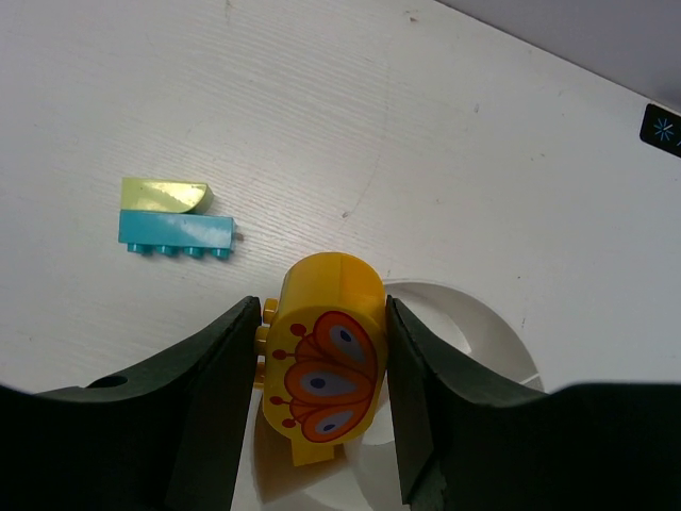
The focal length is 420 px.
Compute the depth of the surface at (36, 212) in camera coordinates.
10.2 inches
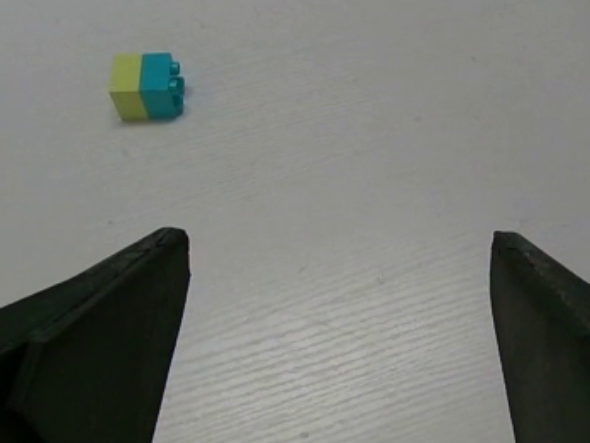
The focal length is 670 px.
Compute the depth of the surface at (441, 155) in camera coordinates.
17.4 inches
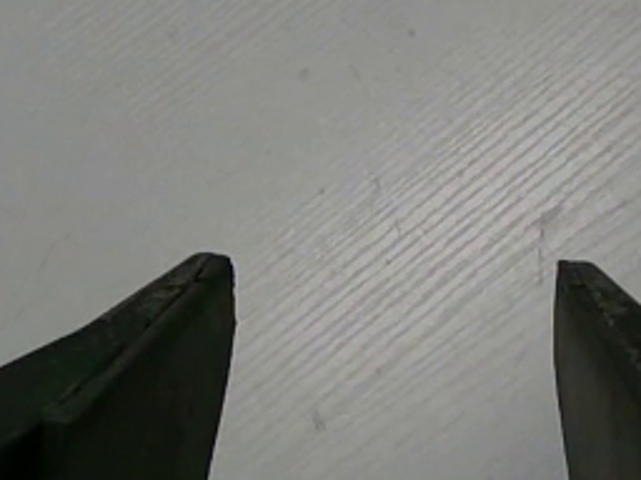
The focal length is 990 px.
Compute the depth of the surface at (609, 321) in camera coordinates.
4.4 inches
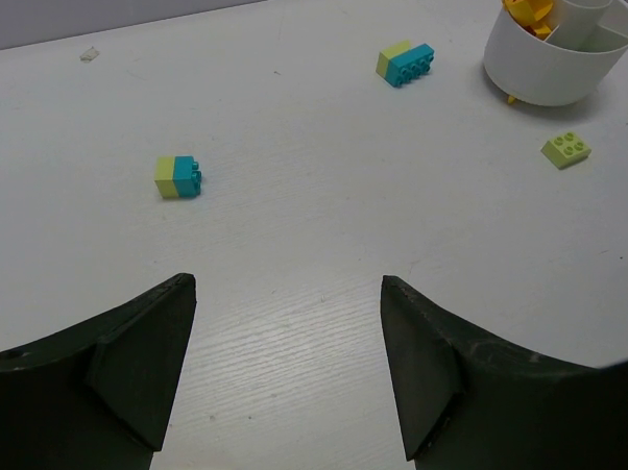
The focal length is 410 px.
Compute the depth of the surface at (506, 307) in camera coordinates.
15.7 inches
